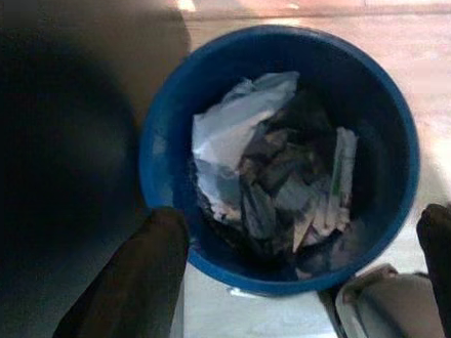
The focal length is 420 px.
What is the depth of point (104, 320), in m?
0.065
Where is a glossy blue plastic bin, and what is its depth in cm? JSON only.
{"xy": [363, 100], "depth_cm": 50.5}
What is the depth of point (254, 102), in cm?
50.9
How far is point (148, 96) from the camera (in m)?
0.486
